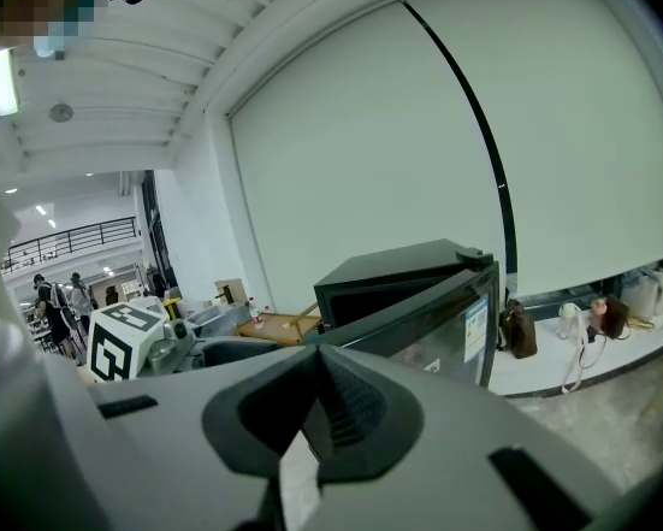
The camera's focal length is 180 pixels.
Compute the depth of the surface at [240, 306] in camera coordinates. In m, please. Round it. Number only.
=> 1.36
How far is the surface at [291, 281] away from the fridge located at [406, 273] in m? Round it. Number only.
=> 1.23
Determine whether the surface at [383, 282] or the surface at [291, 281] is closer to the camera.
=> surface at [383, 282]
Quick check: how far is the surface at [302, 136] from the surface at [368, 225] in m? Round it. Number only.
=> 0.78
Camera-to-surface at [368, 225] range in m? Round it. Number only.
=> 1.07
